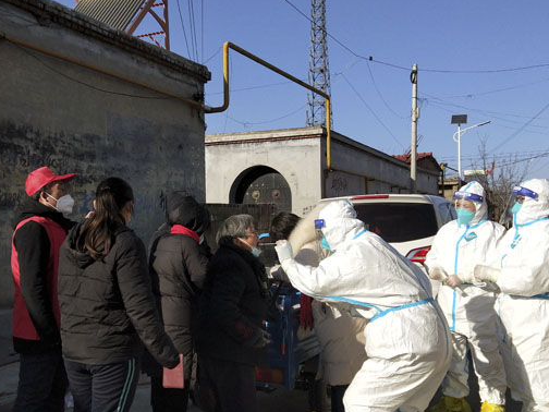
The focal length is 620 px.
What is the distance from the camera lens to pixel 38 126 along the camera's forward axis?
26.8 feet

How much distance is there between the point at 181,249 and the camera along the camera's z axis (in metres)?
4.20

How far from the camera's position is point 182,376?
12.3ft

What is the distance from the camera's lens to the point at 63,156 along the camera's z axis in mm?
8577

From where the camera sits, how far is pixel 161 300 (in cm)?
421

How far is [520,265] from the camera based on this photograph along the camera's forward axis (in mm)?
4251

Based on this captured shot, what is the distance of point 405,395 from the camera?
3.70m

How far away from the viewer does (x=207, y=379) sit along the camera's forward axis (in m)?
4.02

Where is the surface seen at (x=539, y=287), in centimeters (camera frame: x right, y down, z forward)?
(174, 53, 420)

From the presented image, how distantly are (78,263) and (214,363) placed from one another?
3.71ft

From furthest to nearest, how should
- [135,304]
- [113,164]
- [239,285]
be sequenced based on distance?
[113,164], [239,285], [135,304]

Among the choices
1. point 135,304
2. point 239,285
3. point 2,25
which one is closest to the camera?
point 135,304

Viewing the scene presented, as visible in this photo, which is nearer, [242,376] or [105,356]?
[105,356]

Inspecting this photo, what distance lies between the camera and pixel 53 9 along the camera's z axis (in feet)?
27.2

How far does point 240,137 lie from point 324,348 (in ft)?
48.1

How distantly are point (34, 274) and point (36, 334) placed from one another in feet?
1.31

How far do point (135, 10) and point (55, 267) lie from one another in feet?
31.8

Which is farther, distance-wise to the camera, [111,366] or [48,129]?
[48,129]

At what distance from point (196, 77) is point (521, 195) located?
8504 millimetres

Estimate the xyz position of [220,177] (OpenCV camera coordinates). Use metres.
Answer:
(-1.69, -0.90, 19.17)

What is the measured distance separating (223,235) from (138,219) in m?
6.63

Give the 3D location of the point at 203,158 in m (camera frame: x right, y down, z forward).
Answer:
(-1.42, -0.94, 12.19)
